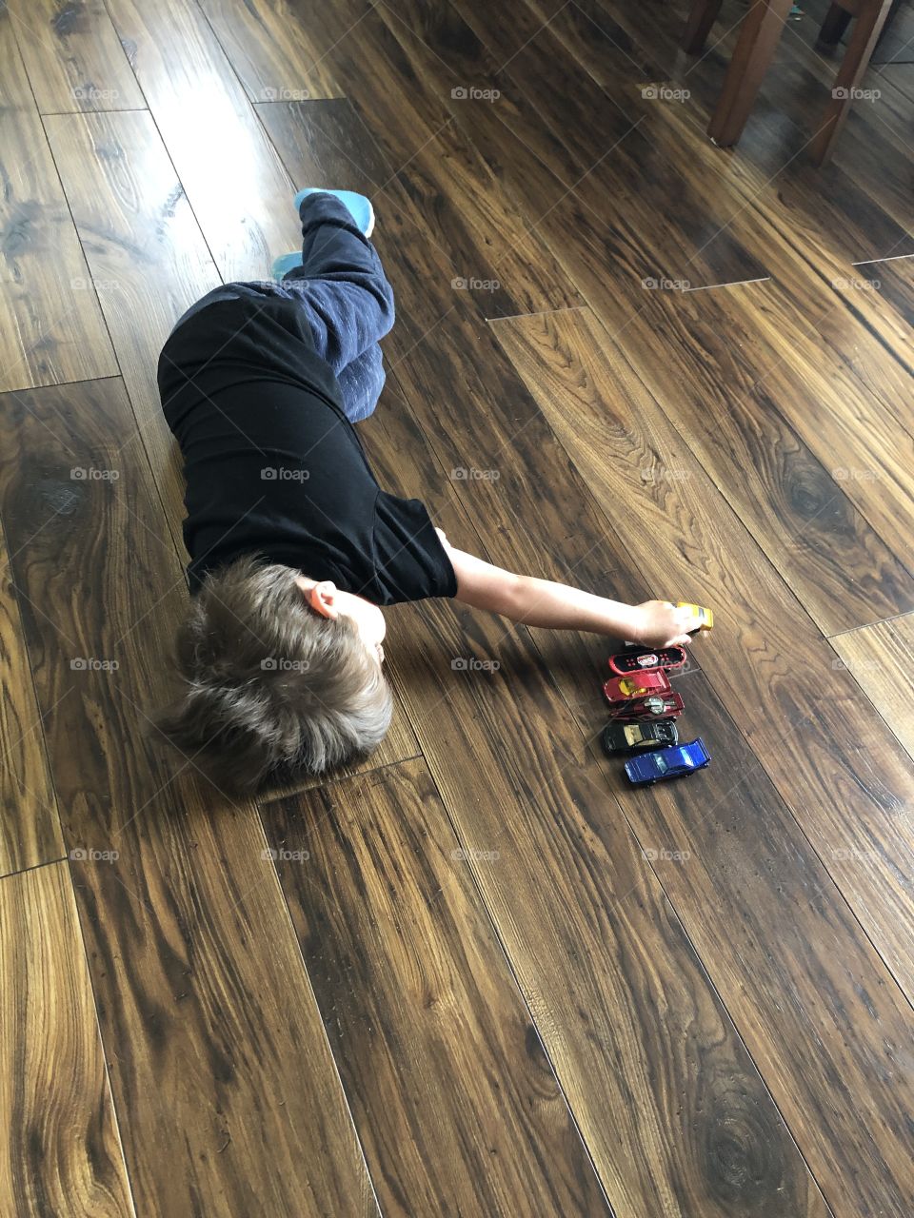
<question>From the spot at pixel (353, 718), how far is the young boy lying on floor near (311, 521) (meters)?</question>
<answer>0.22</answer>
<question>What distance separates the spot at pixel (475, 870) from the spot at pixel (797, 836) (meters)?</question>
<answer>0.36</answer>
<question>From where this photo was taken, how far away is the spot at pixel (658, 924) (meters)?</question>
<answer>1.55</answer>
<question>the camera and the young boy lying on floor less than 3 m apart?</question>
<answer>Yep</answer>
